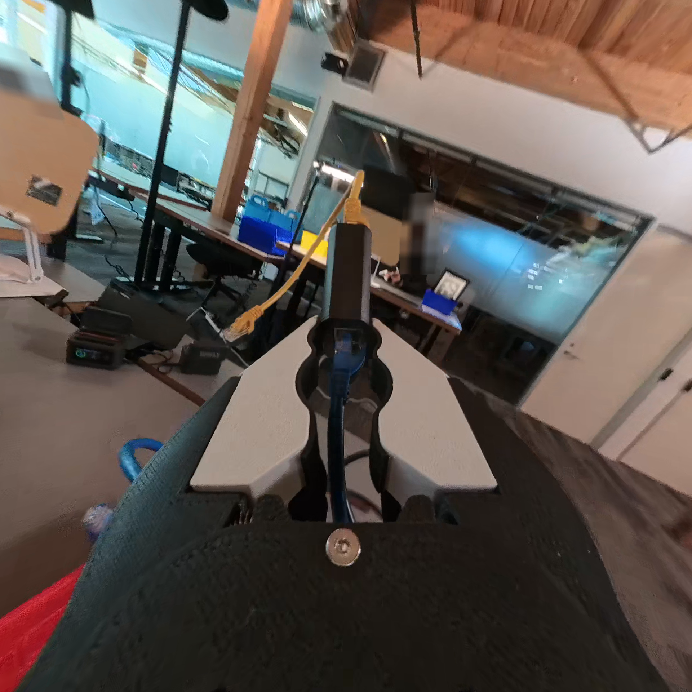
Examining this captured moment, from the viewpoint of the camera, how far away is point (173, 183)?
4.36 metres

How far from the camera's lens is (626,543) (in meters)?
1.99

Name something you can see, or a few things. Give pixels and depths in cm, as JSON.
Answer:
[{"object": "black switch", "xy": [348, 273], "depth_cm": 12.4}]

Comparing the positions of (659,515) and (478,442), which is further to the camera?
(659,515)

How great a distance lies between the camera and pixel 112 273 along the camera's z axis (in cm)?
248.1

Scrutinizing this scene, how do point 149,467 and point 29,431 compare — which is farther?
point 29,431

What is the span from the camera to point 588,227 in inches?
122.54

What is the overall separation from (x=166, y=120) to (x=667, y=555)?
4441 millimetres

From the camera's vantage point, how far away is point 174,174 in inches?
171.17

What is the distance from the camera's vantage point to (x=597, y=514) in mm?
2178

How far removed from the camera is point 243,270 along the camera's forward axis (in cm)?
262.2

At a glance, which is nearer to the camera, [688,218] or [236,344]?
[236,344]

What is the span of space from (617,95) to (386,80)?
7.398 feet

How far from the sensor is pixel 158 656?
0.04m

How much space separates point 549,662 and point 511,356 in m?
4.14

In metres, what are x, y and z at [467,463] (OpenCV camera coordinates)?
(0.029, 0.028, 0.068)

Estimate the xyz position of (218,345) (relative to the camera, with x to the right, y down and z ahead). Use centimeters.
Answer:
(-25.9, -0.1, 59.0)

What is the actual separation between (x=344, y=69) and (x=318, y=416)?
426.9 centimetres
